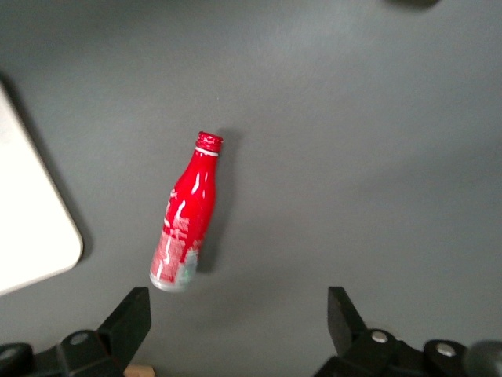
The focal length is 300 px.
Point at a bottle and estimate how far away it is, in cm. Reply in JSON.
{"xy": [187, 216], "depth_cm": 31.9}
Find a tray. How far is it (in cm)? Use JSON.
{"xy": [27, 228], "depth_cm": 37.9}
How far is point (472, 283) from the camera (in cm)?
37.4
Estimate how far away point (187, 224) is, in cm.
32.1
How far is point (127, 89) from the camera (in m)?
0.348
